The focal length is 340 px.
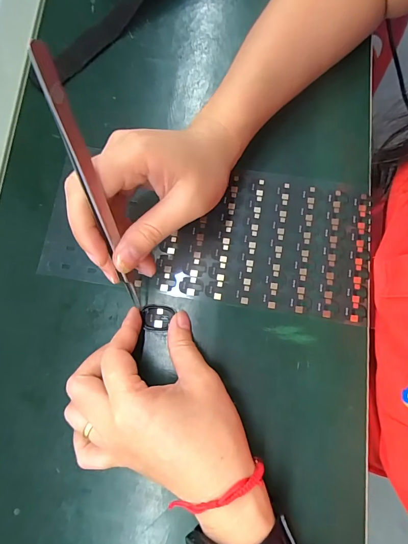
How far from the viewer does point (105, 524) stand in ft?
0.75

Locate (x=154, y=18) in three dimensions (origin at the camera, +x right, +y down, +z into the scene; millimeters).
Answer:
(-45, -232, 309)

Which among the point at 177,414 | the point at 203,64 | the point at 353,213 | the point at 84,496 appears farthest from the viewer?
the point at 203,64

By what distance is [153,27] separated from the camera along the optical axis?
307mm

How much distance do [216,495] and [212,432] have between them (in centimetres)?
3.1

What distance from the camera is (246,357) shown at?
0.25 m

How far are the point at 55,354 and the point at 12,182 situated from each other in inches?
5.27

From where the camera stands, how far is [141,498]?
0.23m

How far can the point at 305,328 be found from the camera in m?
0.25

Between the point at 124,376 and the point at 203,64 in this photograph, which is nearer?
the point at 124,376

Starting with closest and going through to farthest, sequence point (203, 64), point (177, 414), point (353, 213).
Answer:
point (177, 414), point (353, 213), point (203, 64)

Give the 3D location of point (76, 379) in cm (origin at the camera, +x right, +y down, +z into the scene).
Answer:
(-8.1, 6.8, 21.3)

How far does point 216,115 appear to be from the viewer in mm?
233

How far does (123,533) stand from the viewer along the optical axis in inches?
8.97

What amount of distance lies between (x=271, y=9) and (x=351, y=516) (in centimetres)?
36.2

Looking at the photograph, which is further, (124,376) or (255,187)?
(255,187)

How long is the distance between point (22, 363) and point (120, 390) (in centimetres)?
10.6

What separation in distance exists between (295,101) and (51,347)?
272 mm

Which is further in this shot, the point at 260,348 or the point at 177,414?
the point at 260,348

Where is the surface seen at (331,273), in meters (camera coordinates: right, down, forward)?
(0.098, 0.001, 0.260)

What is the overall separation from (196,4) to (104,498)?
41.3cm

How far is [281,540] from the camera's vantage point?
0.595ft

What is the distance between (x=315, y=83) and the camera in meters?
0.28
